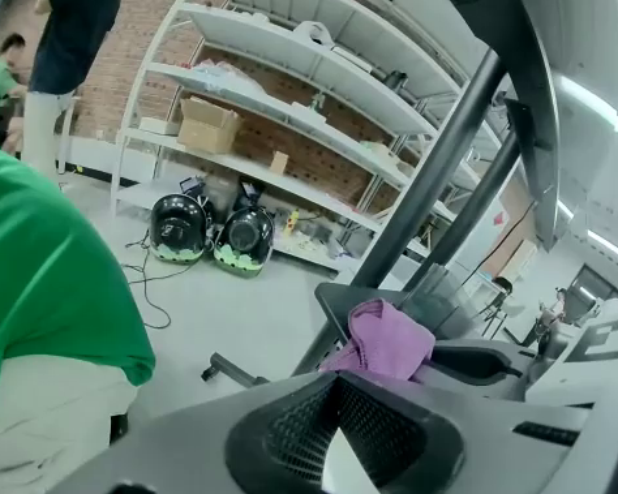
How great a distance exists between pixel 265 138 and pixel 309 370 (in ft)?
5.923

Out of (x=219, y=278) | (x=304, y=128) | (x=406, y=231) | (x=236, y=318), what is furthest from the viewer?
(x=304, y=128)

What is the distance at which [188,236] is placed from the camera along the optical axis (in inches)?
37.12

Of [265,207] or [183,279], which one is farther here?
[265,207]

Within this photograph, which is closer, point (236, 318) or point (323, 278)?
point (236, 318)

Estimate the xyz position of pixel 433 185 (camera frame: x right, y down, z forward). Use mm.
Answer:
(186, -100, 264)

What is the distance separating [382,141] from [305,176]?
832 mm

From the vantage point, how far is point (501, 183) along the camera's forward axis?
0.324 m

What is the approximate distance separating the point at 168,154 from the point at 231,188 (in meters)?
0.871

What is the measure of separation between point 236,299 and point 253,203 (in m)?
0.557

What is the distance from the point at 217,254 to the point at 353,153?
1.177 metres

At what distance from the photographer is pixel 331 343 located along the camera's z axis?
1.267 feet

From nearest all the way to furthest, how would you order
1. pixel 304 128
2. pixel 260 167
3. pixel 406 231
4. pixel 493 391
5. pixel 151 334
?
pixel 493 391
pixel 406 231
pixel 151 334
pixel 260 167
pixel 304 128

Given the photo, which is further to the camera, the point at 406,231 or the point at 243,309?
the point at 243,309

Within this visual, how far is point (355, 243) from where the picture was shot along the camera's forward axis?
6.984 feet

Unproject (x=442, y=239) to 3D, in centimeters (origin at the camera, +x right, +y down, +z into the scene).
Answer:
(31.6, -2.7, 40.9)

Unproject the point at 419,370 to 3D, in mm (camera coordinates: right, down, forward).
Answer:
(79, 88, 110)

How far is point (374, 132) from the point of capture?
173.3 cm

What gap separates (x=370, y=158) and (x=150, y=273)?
57.02 inches

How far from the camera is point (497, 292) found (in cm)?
242.2

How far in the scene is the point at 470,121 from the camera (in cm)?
22.3

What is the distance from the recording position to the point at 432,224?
2159mm

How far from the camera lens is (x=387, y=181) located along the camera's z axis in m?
1.901
